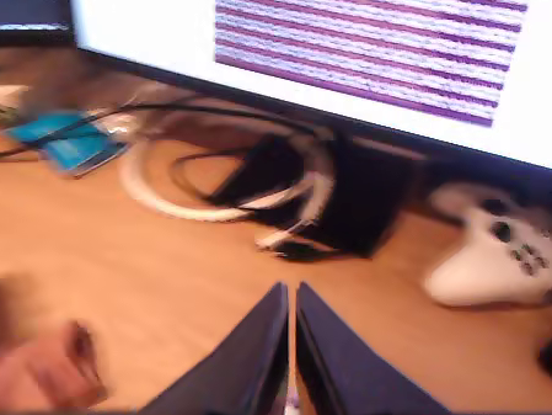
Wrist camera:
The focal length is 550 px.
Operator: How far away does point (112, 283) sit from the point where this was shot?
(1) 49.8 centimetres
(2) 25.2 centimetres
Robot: (1) 49.8 centimetres
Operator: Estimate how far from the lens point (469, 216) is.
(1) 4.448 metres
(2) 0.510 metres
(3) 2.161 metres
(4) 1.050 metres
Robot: (2) 0.510 metres
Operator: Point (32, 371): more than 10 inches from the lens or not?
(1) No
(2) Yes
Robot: (2) Yes
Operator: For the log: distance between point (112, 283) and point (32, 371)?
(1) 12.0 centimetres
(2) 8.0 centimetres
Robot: (1) 12.0 centimetres
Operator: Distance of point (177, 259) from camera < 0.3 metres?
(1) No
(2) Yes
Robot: (1) No
